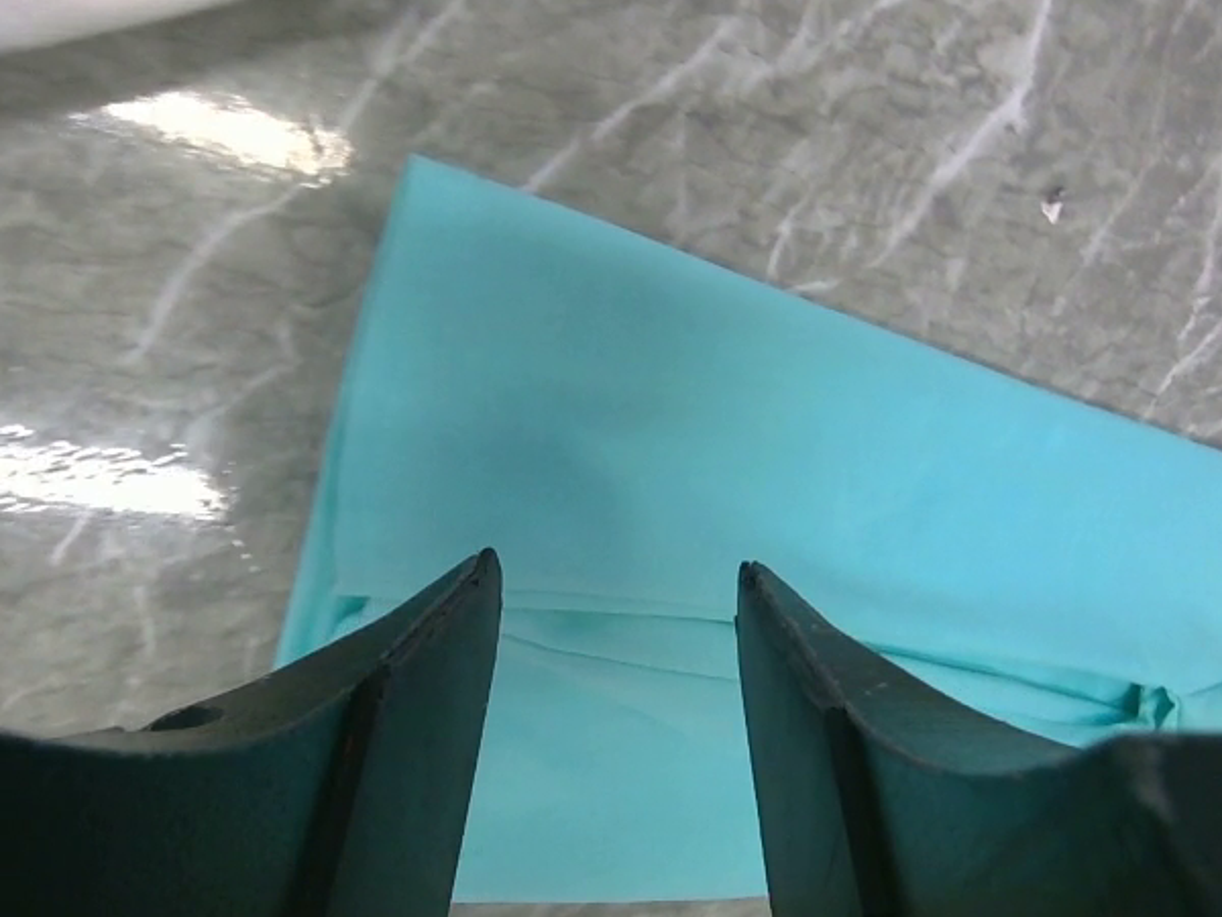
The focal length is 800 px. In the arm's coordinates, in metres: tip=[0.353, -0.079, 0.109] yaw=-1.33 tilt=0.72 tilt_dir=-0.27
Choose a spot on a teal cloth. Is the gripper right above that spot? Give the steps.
Teal cloth: pixel (577, 396)
Going straight down, the gripper lands at: (501, 460)
Gap right in the image ≈ 0.023 m
Gap up in the image ≈ 0.018 m
Image right, in the arm's axes = (cos(yaw), sin(yaw)) = (cos(-1.33), sin(-1.33)) = (0.238, -0.971)
Image up, in the arm's axes = (-sin(yaw), cos(yaw)) = (0.971, 0.238)
Move = gap right · image right + gap up · image up = 0.023 · (0.238, -0.971) + 0.018 · (0.971, 0.238) = (0.023, -0.018) m
Goal = tip + move = (0.353, -0.079) + (0.023, -0.018) = (0.376, -0.097) m
Length of the move = √(0.023² + (-0.018)²) = 0.029 m
Lined up (within 0.02 m)? 0.029 ≥ 0.02, so no
